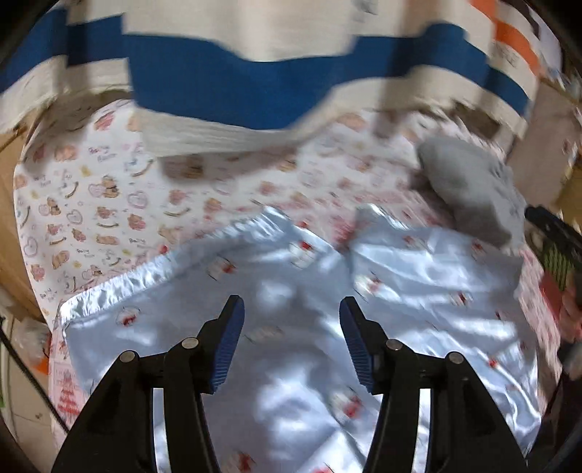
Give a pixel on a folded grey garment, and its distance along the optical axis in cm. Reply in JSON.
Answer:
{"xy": [473, 185], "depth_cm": 26.4}

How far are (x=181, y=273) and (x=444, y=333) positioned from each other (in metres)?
0.284

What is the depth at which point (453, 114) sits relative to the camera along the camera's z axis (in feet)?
1.246

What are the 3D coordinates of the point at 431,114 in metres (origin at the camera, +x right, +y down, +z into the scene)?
(0.252, -0.228, 0.292)

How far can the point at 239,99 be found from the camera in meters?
0.144

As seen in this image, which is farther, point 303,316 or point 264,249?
point 264,249

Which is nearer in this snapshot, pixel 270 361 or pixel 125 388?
pixel 125 388

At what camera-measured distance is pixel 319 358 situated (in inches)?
5.73

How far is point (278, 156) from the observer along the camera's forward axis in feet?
0.932

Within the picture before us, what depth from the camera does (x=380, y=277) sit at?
204mm

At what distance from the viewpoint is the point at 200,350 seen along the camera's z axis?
71 millimetres

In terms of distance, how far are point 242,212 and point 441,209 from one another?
1.161 ft

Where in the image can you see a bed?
(91, 203)

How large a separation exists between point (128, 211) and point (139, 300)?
0.493 ft

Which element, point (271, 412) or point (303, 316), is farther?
point (303, 316)

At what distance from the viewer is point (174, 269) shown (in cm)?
22.0

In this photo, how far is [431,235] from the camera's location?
24.2 centimetres

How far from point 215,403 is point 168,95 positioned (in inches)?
8.95

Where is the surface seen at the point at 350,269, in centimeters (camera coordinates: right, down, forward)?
(6.2, 2.7, 22.0)
